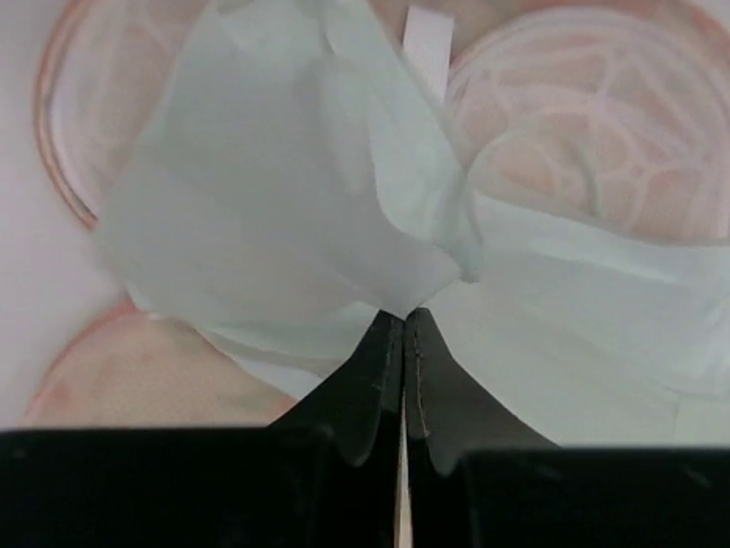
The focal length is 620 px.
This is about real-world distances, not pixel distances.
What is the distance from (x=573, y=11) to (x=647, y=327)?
5.99 inches

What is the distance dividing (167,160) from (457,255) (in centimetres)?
13.5

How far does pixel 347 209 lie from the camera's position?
0.870 feet

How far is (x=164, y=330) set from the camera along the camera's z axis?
0.291 m

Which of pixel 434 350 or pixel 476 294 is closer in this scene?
pixel 434 350

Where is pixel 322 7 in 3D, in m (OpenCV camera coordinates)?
(-0.018, -0.116, 0.263)

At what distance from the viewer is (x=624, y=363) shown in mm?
275

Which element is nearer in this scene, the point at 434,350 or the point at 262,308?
the point at 434,350

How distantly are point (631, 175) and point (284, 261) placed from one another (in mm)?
169

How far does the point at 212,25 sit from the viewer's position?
10.55 inches

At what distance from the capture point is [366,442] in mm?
72

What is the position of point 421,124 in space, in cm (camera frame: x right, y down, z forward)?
(2.5, -6.6, 26.8)

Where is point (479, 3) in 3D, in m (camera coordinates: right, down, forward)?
(0.053, -0.125, 0.275)

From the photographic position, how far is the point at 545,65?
0.281 metres

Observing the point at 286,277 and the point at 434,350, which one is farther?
the point at 286,277

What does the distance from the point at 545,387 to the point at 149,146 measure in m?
0.208

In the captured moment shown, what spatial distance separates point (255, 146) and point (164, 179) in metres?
0.044

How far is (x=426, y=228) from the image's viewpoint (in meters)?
0.267

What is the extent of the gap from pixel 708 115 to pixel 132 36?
0.885 feet

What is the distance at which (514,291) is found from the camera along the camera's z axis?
0.888 ft

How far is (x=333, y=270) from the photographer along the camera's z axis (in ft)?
0.889
